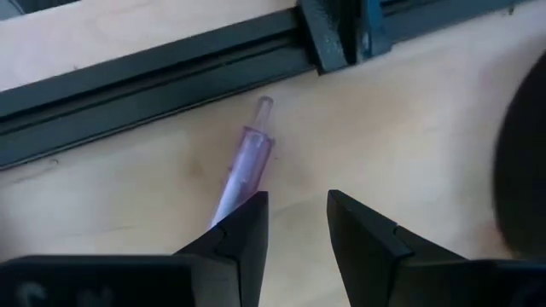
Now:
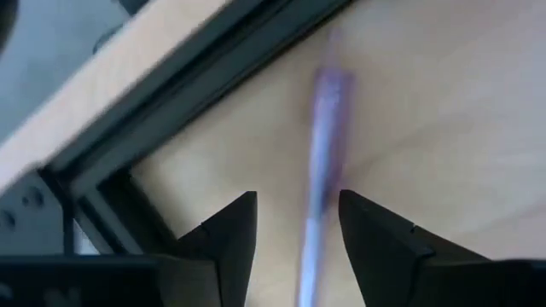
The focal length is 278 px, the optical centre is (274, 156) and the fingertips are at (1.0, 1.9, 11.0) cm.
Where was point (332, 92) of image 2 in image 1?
[253, 151]
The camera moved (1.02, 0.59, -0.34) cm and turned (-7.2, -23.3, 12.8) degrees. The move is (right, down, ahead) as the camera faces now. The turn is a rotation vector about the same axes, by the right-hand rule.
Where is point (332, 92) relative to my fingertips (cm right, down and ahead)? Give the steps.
Match in image 1: (253, 151)
Lens distortion: small
Corrected for the turn = (253, 151) rotated by (7.2, 23.3, -12.8) degrees = (364, 106)
Parallax in x = 364 − 332 = 32 px
Pixels from centre = 364 − 274 = 90 px
Depth = (focal length × move right − pixels from centre × move ahead) ÷ parallax = (278 × 1.02 − 90 × (-0.34)) ÷ 32 = (283.56 − (-30.6)) ÷ 32 = 314.16 ÷ 32 = 9.8 cm
Right of the camera = (x − centre x) × depth ÷ focal length = (332 − 274) × 9.8 ÷ 278 = 2.0 cm
Down from the camera = (y − centre y) × depth ÷ focal length = (92 − 156) × 9.8 ÷ 278 = -2.3 cm
From the fingertips = (right, down, depth) − fingertips = (2.0, -2.3, 9.8) − (1.0, 1.9, 11.0) = (1.0, -4.2, -1.2) cm
Between the fingers? no
